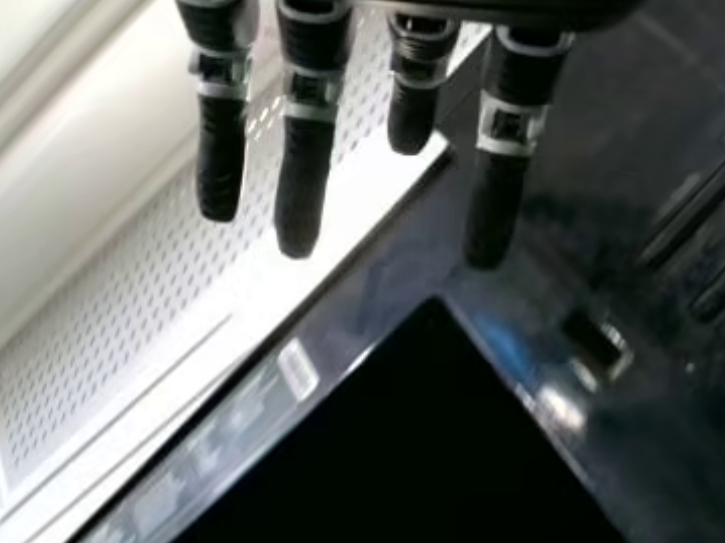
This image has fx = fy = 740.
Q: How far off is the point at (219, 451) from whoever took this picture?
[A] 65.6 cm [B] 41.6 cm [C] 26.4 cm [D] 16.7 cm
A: C
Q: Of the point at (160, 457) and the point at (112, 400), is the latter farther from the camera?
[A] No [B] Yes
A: B
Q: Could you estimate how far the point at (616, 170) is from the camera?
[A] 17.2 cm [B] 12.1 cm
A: A
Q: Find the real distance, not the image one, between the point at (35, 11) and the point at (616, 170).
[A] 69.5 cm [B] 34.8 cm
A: A
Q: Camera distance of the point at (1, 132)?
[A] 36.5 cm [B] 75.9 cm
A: B
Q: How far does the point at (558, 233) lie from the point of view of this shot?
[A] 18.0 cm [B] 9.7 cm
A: A
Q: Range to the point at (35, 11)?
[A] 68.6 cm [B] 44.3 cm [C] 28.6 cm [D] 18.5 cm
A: A
